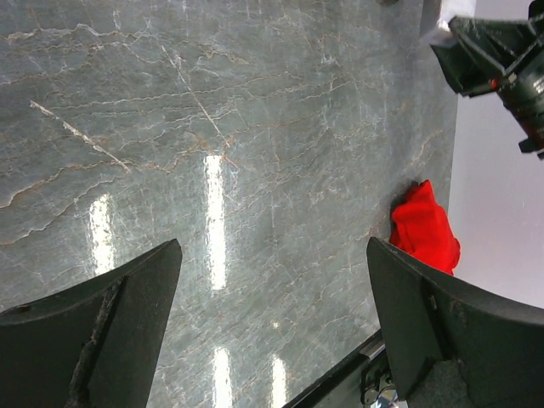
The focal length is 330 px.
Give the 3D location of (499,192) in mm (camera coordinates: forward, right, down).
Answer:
(699, 472, -27)

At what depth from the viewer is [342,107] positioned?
0.401m

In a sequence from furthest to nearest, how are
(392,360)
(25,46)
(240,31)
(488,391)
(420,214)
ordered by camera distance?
(420,214)
(240,31)
(25,46)
(392,360)
(488,391)

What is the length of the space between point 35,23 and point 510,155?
2.586 feet

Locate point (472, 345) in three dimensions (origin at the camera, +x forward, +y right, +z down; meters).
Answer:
(0.069, 0.041, 0.029)

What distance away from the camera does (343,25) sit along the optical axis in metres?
0.383

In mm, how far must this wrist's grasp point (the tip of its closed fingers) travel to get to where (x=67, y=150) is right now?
147

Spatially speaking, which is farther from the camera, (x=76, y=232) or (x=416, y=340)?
(x=76, y=232)

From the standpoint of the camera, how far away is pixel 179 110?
0.252 m

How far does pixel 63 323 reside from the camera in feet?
0.225

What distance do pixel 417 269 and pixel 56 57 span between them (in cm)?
22.1

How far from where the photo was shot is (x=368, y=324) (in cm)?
52.8

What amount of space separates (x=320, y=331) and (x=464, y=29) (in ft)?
1.275

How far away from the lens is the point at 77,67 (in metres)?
0.200

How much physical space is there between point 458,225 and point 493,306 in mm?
783

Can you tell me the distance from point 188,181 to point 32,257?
113mm

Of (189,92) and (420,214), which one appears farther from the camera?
(420,214)

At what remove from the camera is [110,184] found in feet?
0.730

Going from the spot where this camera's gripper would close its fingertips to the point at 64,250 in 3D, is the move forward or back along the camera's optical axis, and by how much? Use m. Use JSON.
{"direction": "forward", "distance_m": 0.058}

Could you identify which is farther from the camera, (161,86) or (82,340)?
(161,86)

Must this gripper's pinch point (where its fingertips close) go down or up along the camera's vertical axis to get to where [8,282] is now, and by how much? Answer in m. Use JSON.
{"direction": "down", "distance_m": 0.026}

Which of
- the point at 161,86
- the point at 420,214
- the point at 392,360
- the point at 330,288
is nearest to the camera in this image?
the point at 392,360

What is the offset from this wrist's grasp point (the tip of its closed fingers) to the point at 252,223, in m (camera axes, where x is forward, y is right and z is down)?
(0.171, -0.021, -0.002)

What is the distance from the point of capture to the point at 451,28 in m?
0.356

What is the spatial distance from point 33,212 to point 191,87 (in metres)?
0.138

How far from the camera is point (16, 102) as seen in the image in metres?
0.182

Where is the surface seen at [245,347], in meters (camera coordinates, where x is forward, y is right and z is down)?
(0.335, -0.032, 0.143)
